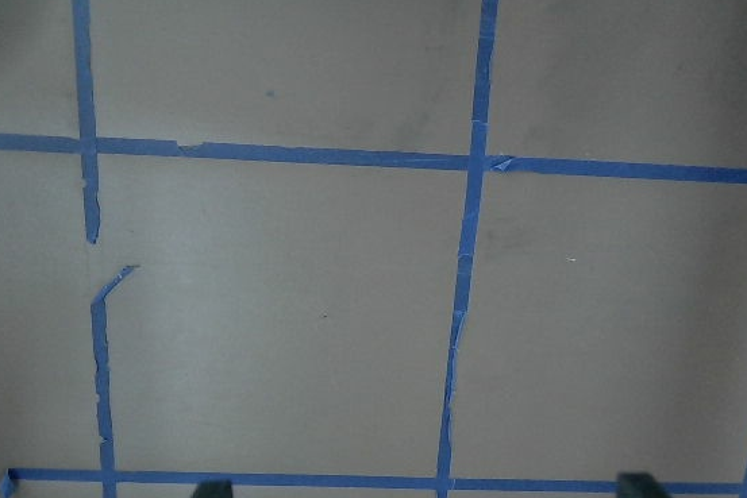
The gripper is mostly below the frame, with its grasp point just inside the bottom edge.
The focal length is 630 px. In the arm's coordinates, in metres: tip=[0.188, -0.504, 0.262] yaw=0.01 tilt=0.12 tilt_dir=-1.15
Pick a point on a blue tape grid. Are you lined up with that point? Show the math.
Blue tape grid: at (88, 145)
Going straight down, the gripper lands at: (375, 268)
Gap right in the picture: about -0.177 m
Gap up in the picture: about 0.086 m
Picture right, in the arm's axes = (cos(yaw), sin(yaw)) = (cos(0.01), sin(0.01)) = (1.000, 0.010)
Picture up, in the arm's axes = (-sin(yaw), cos(yaw)) = (-0.010, 1.000)
Move = gap right * picture right + gap up * picture up = -0.177 * (1.000, 0.010) + 0.086 * (-0.010, 1.000) = (-0.178, 0.084) m
New position = tip + move = (0.188, -0.504) + (-0.178, 0.084) = (0.010, -0.420) m
Distance to move = sqrt((-0.178)^2 + 0.084^2) = 0.197 m
Lined up (within 0.02 m)? 0.197 >= 0.02, so no
